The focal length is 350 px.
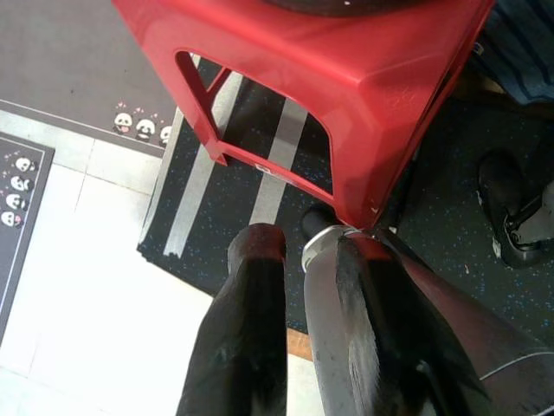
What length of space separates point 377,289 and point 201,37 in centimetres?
25.0

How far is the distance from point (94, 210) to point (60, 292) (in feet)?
0.66

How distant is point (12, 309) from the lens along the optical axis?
2.547 feet

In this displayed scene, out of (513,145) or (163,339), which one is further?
(163,339)

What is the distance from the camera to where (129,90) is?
0.72 m

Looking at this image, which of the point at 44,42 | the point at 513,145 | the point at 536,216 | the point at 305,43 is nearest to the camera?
the point at 305,43

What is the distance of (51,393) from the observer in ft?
2.53

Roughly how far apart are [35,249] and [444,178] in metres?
0.87

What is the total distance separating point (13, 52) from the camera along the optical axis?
74.9 cm

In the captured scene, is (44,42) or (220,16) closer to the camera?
(220,16)

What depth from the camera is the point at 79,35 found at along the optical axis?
726 mm

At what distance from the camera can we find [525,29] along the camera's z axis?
0.46m

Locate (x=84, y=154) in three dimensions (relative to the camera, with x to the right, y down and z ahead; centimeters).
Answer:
(-43.0, -12.1, 74.6)

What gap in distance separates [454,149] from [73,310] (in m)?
0.86

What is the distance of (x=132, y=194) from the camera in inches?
29.01

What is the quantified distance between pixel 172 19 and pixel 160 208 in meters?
0.51

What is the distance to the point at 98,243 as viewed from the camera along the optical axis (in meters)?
0.75

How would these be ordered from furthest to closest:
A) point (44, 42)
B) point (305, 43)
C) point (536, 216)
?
point (44, 42)
point (536, 216)
point (305, 43)

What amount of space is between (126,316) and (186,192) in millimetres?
307

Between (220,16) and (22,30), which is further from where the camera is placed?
(22,30)

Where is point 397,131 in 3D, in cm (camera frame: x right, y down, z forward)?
(8.6, -5.8, 25.5)

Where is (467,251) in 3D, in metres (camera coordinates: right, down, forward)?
(0.338, 0.076, 0.631)

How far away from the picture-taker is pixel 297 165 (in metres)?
0.66
